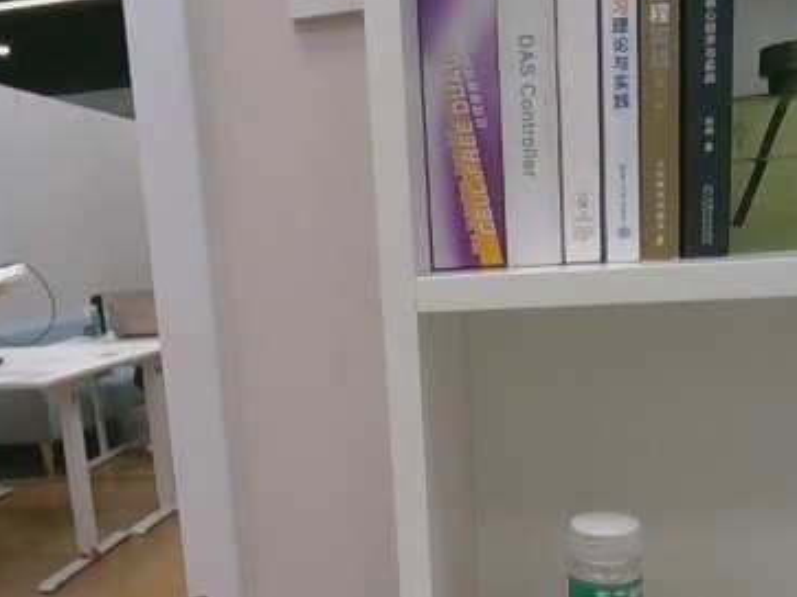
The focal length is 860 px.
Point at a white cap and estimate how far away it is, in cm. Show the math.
Position in the image: (607, 536)
Endpoints: (569, 537), (640, 537)
Span in pixels = 640 - 569 = 71 px
True span: about 3.8 cm
Depth = focal length * true span / span in pixels = 860 * 3.8 / 71 = 46.0 cm
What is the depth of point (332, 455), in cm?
73.3
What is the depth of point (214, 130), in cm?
69.8
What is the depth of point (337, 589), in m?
0.759
